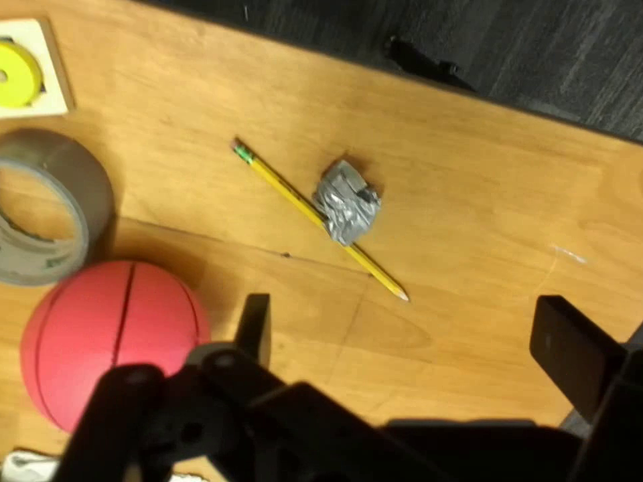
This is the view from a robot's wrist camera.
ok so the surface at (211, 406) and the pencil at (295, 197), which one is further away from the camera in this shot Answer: pencil at (295, 197)
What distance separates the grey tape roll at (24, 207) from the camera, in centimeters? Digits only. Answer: 34.0
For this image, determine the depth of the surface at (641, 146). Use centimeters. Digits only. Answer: 33.1
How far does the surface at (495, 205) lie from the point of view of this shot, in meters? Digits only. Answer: 0.349
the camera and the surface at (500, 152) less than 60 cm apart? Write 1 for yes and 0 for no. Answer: 1
